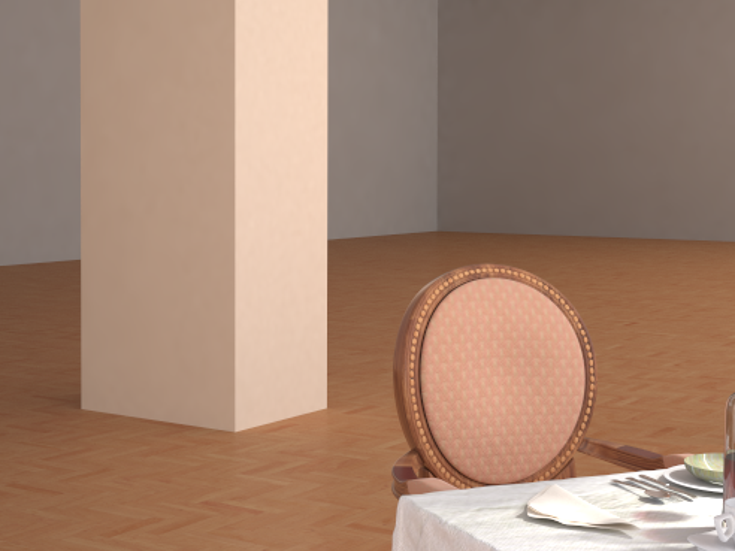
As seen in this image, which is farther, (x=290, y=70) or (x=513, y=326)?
(x=290, y=70)

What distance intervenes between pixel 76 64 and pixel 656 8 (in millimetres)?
9011

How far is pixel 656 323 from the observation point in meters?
9.33

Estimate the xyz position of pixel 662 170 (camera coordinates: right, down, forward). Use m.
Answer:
(4.38, -1.56, 19.68)

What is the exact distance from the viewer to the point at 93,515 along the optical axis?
4206 millimetres

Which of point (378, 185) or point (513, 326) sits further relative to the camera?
point (378, 185)

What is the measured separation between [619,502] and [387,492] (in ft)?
9.38

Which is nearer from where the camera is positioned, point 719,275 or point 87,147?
point 87,147

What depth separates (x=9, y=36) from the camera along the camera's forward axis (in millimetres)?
14129

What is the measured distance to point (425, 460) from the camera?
7.50 feet

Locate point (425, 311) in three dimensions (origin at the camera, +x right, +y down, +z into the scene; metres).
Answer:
(0.10, 0.06, 2.30)

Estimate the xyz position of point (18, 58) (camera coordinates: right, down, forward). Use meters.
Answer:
(-3.80, -2.36, 14.25)

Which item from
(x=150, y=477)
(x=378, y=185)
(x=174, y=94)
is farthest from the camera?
(x=378, y=185)

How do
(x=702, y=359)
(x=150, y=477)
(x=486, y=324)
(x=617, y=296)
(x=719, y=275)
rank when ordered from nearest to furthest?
1. (x=486, y=324)
2. (x=150, y=477)
3. (x=702, y=359)
4. (x=617, y=296)
5. (x=719, y=275)

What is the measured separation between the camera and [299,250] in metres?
5.82

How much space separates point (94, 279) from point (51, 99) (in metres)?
9.29

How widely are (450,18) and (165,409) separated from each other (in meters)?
16.6

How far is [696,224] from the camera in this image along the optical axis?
63.8 feet

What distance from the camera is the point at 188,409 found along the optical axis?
564cm

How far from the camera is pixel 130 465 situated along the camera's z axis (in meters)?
4.91

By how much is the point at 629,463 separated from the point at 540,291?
34cm

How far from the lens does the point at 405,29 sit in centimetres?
2078

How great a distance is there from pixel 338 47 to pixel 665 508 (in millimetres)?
17966
